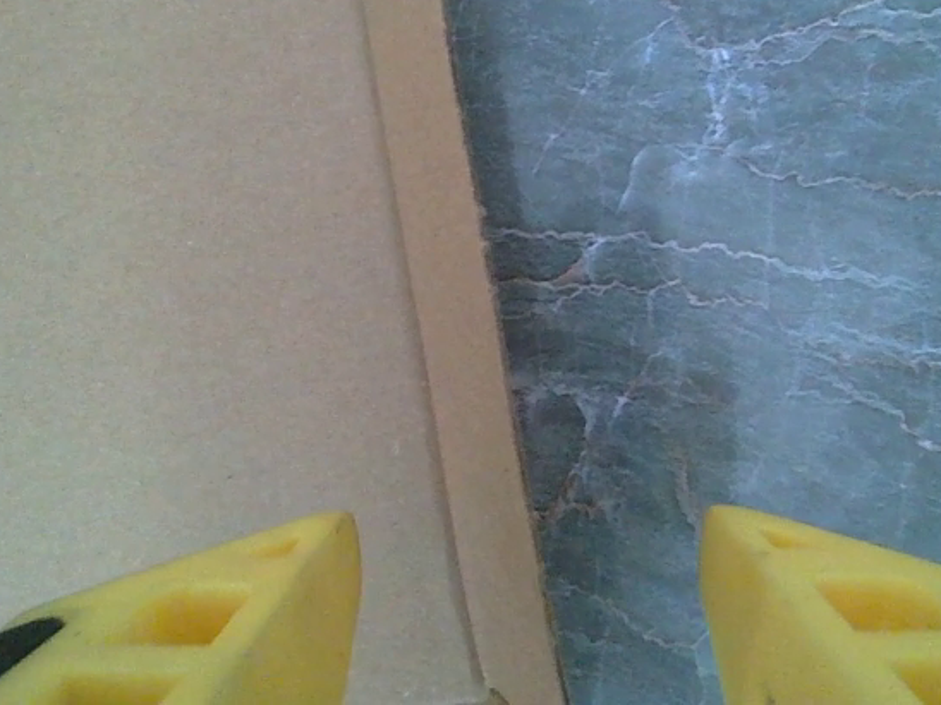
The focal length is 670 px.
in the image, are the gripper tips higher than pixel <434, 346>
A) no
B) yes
A
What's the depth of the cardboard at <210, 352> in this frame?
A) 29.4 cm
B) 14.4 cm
B
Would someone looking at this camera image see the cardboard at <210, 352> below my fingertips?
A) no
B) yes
A
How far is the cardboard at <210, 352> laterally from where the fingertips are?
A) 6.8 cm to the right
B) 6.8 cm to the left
B
